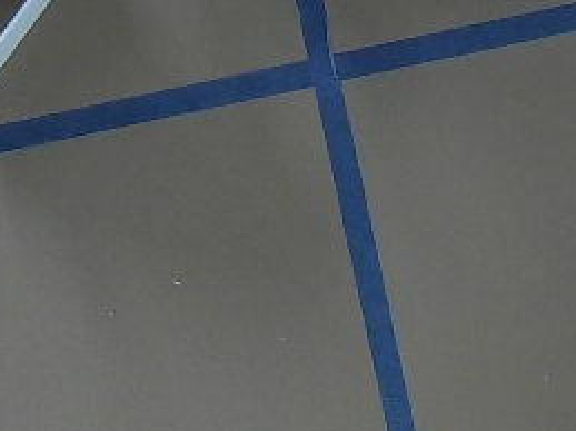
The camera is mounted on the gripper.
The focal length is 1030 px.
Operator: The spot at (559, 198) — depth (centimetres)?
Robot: 36.7
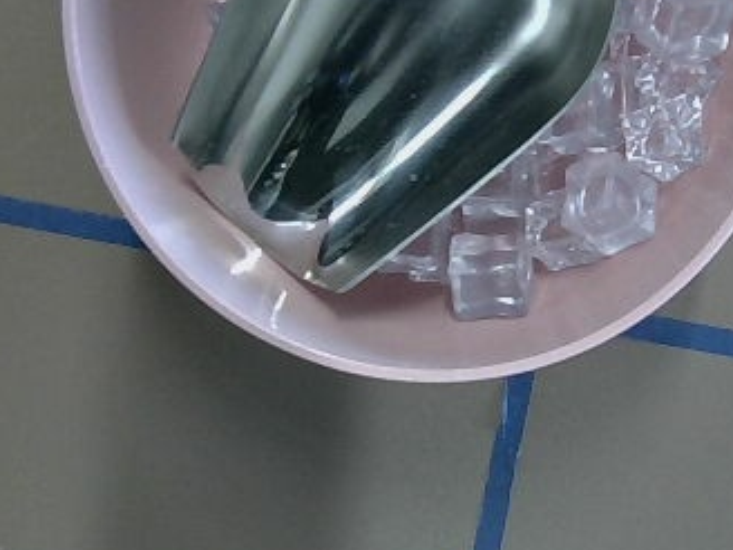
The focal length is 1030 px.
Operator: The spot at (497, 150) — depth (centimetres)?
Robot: 28.9
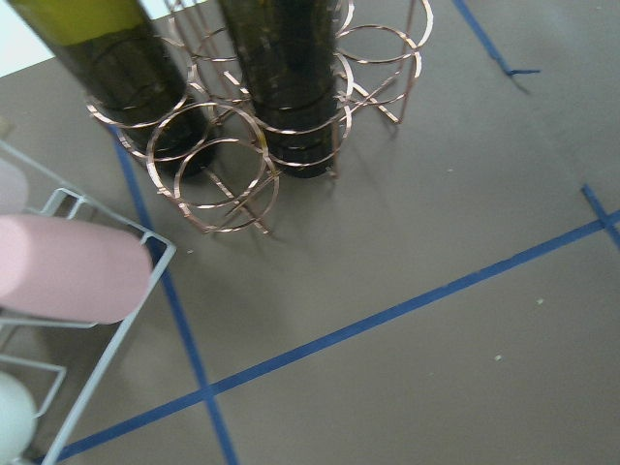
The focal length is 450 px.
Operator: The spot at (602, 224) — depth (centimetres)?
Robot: 41.9
